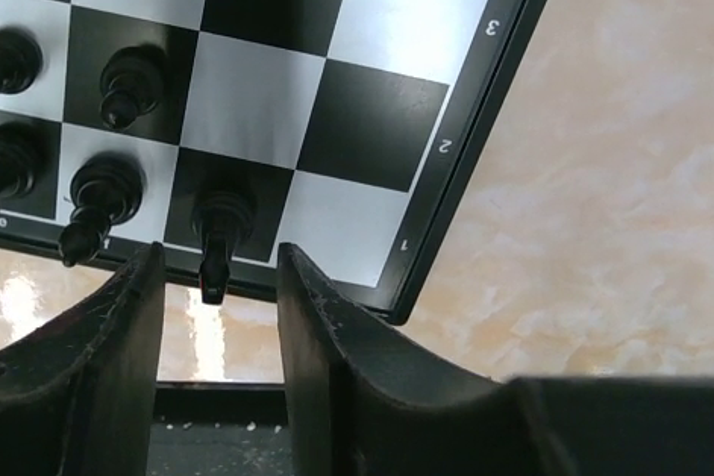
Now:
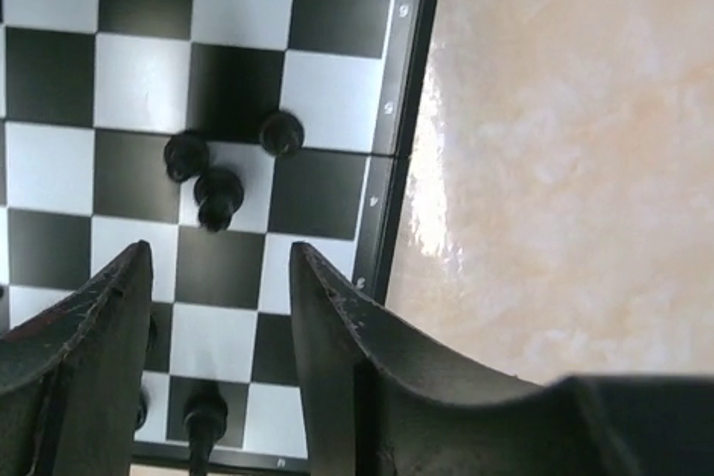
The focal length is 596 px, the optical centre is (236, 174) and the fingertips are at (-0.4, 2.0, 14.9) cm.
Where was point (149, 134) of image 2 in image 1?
out of view
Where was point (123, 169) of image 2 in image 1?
out of view
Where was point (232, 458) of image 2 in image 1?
[258, 274]
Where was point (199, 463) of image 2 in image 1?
[216, 272]
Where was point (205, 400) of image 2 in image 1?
[227, 189]
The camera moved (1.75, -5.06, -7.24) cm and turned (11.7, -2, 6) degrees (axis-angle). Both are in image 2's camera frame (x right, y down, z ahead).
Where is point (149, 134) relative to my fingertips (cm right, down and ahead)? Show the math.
Match in image 1: out of view, so can't triangulate
Estimated depth ≈ 20.5 cm
Right of the camera = (x - centre x) · depth / focal length = (149 - 236) · 20.5 / 596 = -3.0 cm
Down from the camera = (y - centre y) · depth / focal length = (134 - 174) · 20.5 / 596 = -1.4 cm
Offset = (right, down, depth) - fingertips = (-3.0, -1.4, 20.5) - (-0.4, 2.0, 14.9) = (-2.6, -3.4, 5.6) cm
Is that point where the fingertips would close? no
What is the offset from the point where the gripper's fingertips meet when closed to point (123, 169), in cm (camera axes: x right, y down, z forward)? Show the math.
Match in image 1: out of view, so can't triangulate
Estimated depth ≈ 20.9 cm
Right of the camera = (x - centre x) · depth / focal length = (123 - 236) · 20.9 / 596 = -4.0 cm
Down from the camera = (y - centre y) · depth / focal length = (169 - 174) · 20.9 / 596 = -0.2 cm
Offset = (right, down, depth) - fingertips = (-4.0, -0.2, 20.9) - (-0.4, 2.0, 14.9) = (-3.6, -2.2, 6.0) cm
Is that point where the fingertips would close? no
